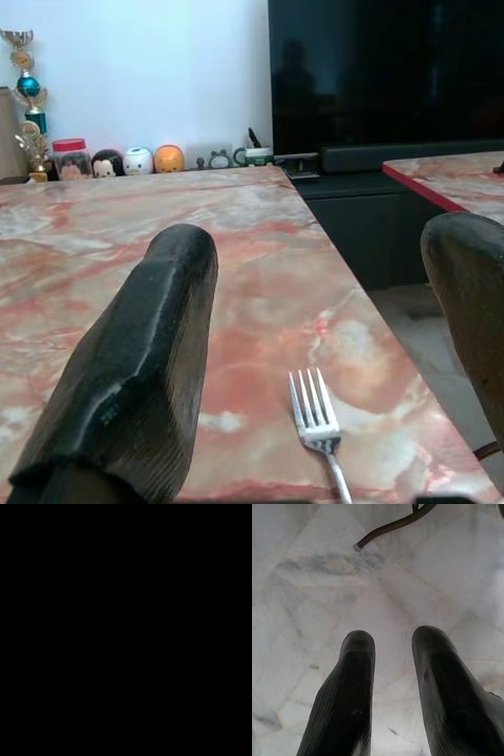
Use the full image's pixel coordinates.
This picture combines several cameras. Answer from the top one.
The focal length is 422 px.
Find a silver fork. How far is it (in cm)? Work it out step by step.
Position in the image: (318, 421)
Edges: (301, 444), (340, 431)
Apparent span = √((340 - 301)² + (444 - 431)²) = 41 px
Actual span ≈ 2.5 cm
Distance from the camera = focal length × actual span / apparent span = 422 × 2.5 / 41 = 25.7 cm
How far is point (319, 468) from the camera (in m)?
0.23
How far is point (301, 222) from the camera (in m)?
0.58
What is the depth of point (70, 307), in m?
0.40
